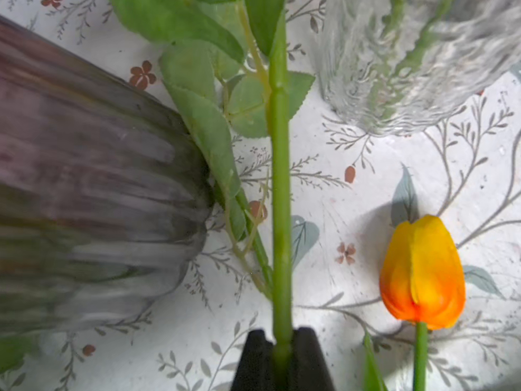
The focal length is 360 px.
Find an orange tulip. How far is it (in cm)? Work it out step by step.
Position in the image: (422, 285)
Opposite edges: (379, 281), (462, 267)
Size in the image = √((462 − 379)² + (281 − 267)²) = 84 px
Physical size ≈ 3.4 cm
Distance = focal length × physical size / size in the image = 360 × 3.4 / 84 = 14.6 cm
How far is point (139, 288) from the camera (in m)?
0.133
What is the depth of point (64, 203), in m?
0.088
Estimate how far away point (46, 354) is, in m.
0.175
